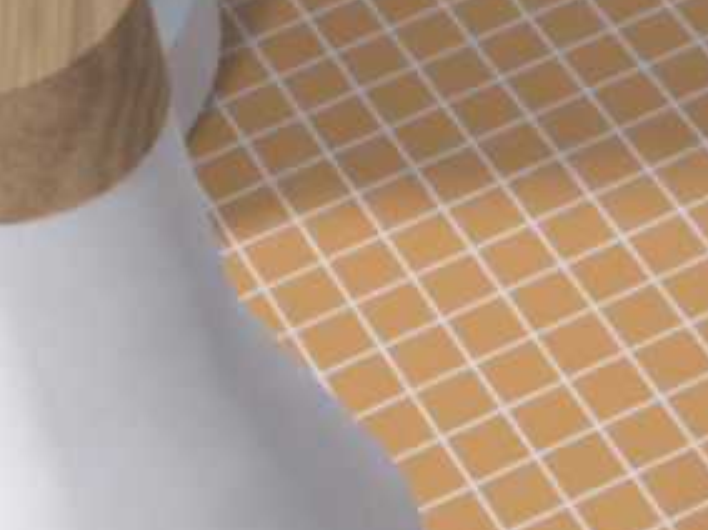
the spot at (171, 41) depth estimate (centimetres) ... 75.7
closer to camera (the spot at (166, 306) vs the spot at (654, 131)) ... spot at (166, 306)
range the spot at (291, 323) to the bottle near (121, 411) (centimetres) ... 40.3
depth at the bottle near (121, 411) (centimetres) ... 33.3
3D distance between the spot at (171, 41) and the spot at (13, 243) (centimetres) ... 44.5
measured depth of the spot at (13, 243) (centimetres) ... 31.5
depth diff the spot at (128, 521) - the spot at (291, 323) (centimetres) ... -39.4
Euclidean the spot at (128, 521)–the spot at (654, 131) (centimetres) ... 43.2
